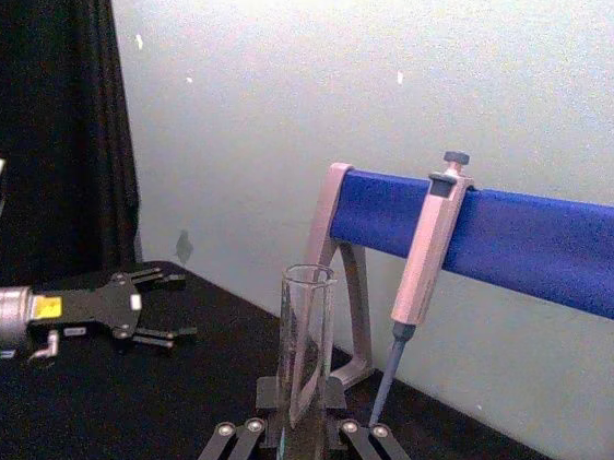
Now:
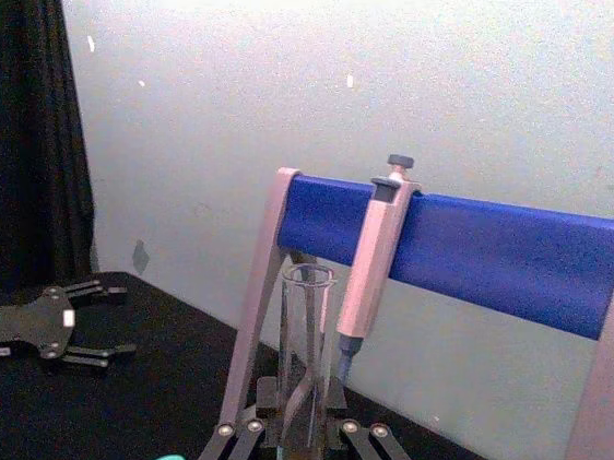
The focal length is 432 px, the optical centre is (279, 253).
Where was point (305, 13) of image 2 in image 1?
[355, 11]
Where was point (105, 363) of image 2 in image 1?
[171, 344]
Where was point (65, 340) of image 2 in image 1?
[134, 322]
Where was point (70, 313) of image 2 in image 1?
[137, 297]
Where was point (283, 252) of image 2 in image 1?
[334, 244]
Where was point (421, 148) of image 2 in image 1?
[470, 143]
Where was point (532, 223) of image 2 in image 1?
[588, 218]
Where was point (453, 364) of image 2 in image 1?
[498, 354]
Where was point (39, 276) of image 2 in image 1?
[90, 264]
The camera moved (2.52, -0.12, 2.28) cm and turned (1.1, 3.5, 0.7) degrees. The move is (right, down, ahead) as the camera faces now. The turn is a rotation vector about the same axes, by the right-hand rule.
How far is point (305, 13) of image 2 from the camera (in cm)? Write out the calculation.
Match in image 1: (355, 11)
Lens distortion: small
With the camera's turn undone = (355, 11) rotated by (-1.1, -3.5, -0.7) degrees = (325, 23)
Disparity in x = 325 - 305 = 20 px
Pixels from centre = 325 - 279 = 46 px
Depth = (focal length * move right - pixels from centre * move ahead) / disparity = (432 * 2.52 - 46 * 2.28) / 20 = (1088.64 - 104.88) / 20 = 983.76 / 20 = 49.2 cm
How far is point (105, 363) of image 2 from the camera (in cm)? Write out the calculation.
Match in image 1: (171, 344)
Lens distortion: small
With the camera's turn undone = (171, 344) rotated by (-1.1, -3.5, -0.7) degrees = (143, 356)
Disparity in x = 143 - 105 = 38 px
Pixels from centre = 143 - 279 = -136 px
Depth = (focal length * move right - pixels from centre * move ahead) / disparity = (432 * 2.52 - (-136) * 2.28) / 38 = (1088.64 - (-310.08)) / 38 = 1398.72 / 38 = 36.8 cm
